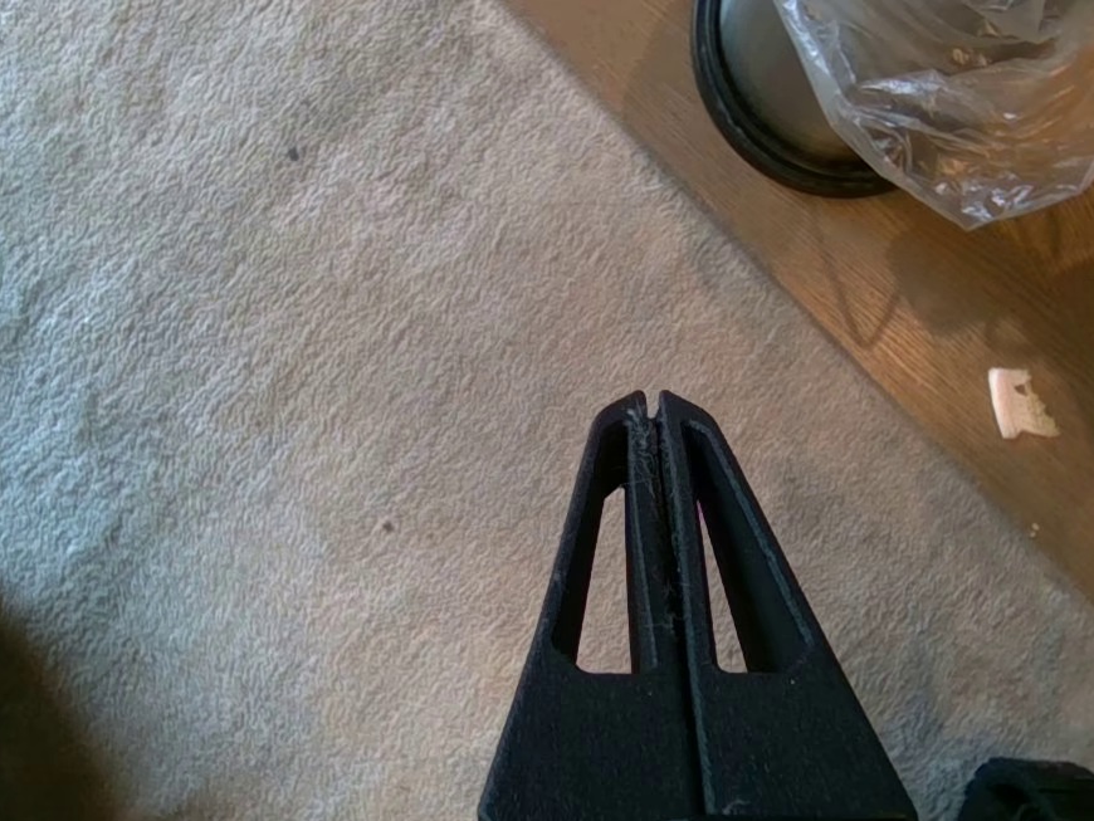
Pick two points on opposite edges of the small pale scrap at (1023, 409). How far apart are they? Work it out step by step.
Physical size: about 5.0 cm
Edges: (1013, 369), (1029, 433)
Apparent size = sqrt((1029 - 1013)^2 + (433 - 369)^2) = 66 px
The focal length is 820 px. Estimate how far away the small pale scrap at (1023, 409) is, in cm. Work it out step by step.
Distance = focal length * physical size / apparent size = 820 * 5.0 / 66 = 62.1 cm
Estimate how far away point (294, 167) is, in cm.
59.6
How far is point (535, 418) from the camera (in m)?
0.611
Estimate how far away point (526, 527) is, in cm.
61.6
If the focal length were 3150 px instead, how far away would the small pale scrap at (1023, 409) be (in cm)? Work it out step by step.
Distance = focal length * physical size / apparent size = 3150 * 5.0 / 66 = 238.6 cm
